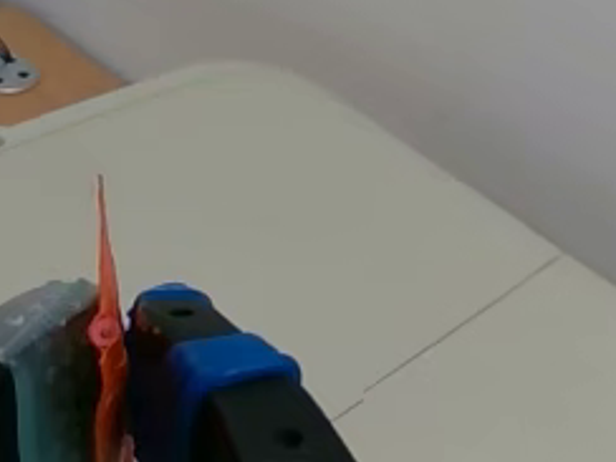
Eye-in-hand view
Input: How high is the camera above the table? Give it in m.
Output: 0.361 m
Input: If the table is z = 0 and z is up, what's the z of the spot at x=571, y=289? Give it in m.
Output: 0.000 m
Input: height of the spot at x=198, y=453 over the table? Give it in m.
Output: 0.279 m
